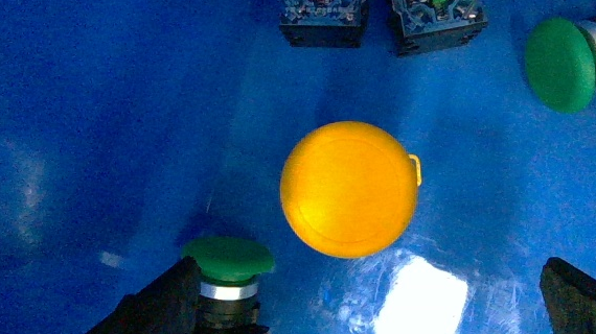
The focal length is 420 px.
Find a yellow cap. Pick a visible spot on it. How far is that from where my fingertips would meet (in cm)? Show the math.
Where the fingertips would meet: pixel (363, 266), depth: about 10.2 cm
Yellow cap: pixel (349, 180), depth: about 10.4 cm
Ahead = object depth - fingertip depth = 10.4 - 10.2 = 0.2 cm
Right of the fingertips: about -0.3 cm
Down from the fingertips: about -2.1 cm
Distance = sqrt(ahead^2 + right^2 + down^2) = sqrt(0.2^2 + (-0.3)^2 + (-2.1)^2) = 2.1 cm
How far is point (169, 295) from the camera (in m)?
0.083
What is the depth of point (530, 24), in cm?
18.2
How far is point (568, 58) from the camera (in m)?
0.152
